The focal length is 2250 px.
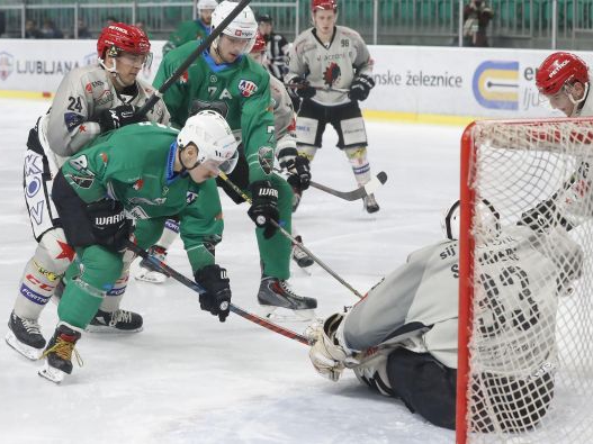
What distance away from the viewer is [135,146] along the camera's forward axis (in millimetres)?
6233

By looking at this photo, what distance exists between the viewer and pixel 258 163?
8040 millimetres

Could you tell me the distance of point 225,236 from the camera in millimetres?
10901

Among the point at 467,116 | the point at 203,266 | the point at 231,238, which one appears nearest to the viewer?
the point at 203,266

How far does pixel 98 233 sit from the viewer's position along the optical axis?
634cm

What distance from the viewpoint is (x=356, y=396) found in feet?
20.3

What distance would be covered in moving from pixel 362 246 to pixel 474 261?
5798 millimetres

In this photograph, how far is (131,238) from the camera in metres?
6.69

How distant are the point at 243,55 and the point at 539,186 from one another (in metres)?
3.67

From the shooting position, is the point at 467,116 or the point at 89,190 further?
the point at 467,116

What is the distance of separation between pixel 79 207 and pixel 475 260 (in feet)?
6.67

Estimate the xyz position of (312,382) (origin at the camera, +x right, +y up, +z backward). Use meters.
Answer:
(0.05, -0.46, -6.49)

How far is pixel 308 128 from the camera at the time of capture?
12.7m

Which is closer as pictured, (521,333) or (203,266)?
(521,333)

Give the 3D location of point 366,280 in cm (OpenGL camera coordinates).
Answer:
(28, -24, -910)

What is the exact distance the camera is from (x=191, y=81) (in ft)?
27.9

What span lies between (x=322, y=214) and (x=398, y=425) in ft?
21.0

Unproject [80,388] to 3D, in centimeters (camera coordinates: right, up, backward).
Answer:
(-61, -47, -635)

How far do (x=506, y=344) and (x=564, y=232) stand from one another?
30cm

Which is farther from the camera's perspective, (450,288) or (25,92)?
(25,92)

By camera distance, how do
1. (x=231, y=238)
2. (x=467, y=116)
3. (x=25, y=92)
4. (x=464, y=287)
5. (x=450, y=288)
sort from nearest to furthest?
(x=464, y=287) → (x=450, y=288) → (x=231, y=238) → (x=467, y=116) → (x=25, y=92)

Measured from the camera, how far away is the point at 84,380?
6.50 meters

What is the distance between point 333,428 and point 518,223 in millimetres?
936
